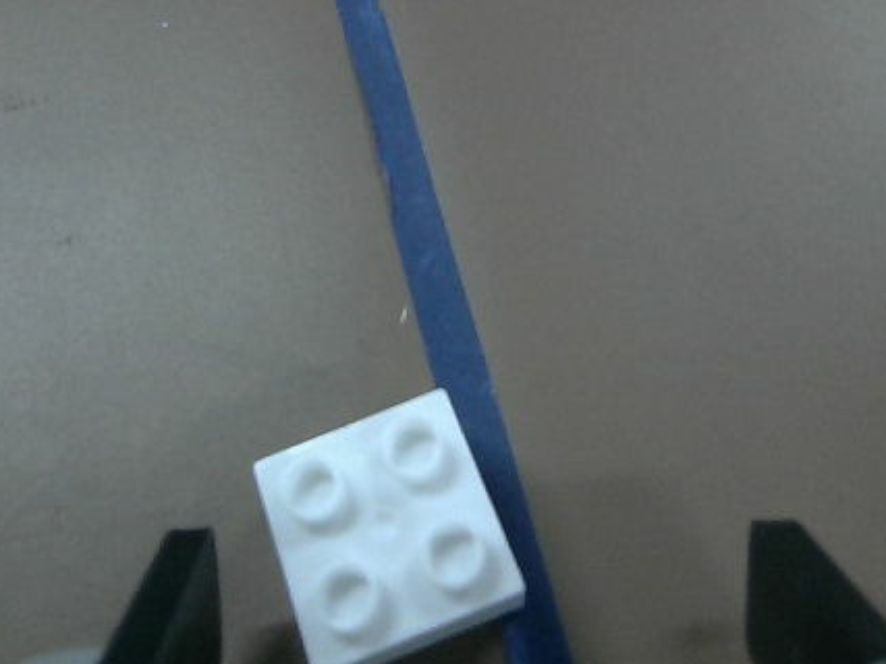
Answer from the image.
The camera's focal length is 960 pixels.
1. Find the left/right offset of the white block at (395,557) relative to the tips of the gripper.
0.014 meters left
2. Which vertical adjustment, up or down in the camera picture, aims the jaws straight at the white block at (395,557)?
up
